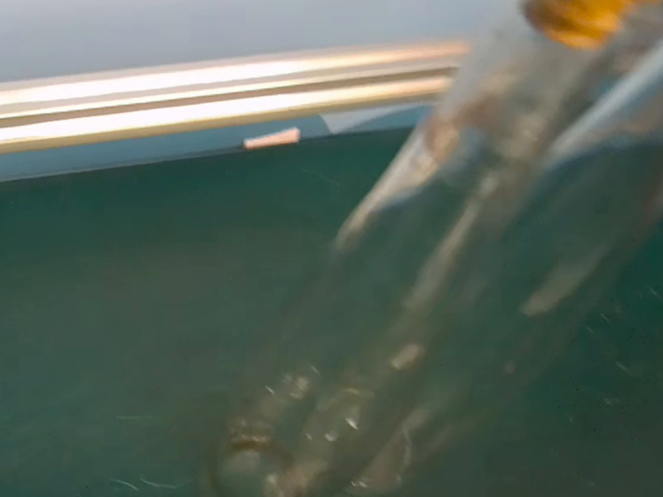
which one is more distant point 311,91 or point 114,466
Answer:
Point 311,91.
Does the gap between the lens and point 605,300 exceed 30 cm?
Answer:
Yes.
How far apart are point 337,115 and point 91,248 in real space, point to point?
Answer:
24.3 cm.
